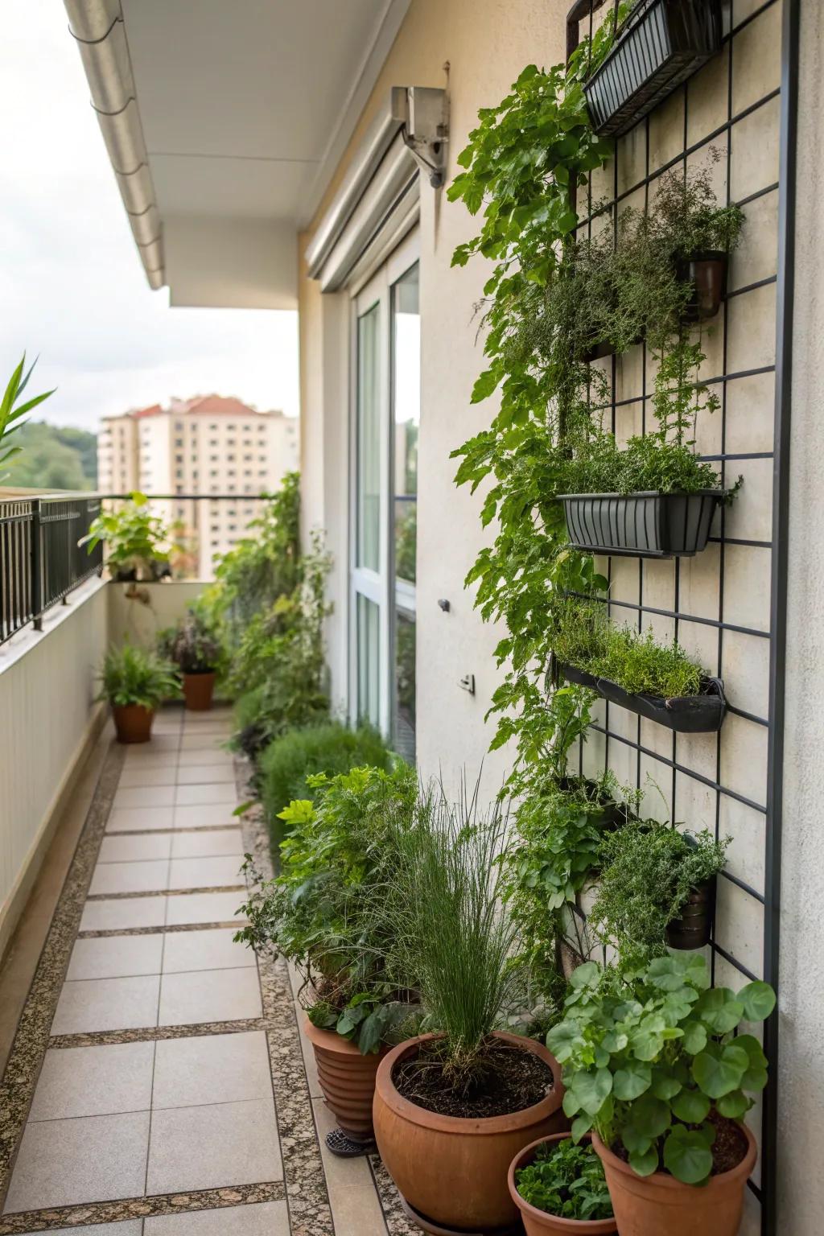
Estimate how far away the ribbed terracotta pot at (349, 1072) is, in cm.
233.2
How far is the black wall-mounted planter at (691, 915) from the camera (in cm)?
161.5
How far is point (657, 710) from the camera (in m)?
1.57
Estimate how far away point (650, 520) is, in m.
1.54
